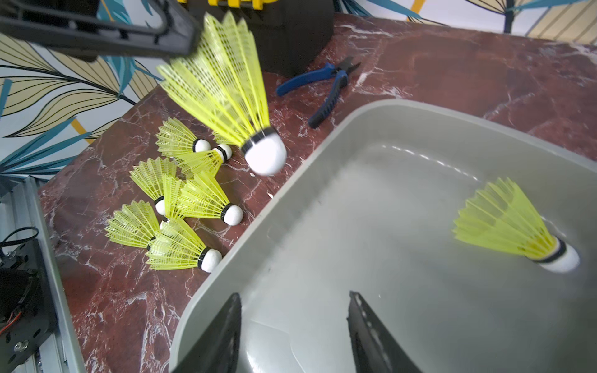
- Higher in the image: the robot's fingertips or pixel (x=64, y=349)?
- In the image, the robot's fingertips appear higher than pixel (x=64, y=349).
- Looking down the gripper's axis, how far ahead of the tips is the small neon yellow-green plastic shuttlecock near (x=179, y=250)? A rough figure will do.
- 6 in along the approach axis.
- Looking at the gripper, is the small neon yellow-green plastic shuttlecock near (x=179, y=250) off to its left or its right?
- Confirmed: left.
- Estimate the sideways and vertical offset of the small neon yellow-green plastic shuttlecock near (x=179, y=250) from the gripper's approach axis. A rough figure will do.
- Move 6 in to the left and 4 in down.
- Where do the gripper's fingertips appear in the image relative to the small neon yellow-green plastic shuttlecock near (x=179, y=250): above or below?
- In the image, the gripper's fingertips are below the small neon yellow-green plastic shuttlecock near (x=179, y=250).
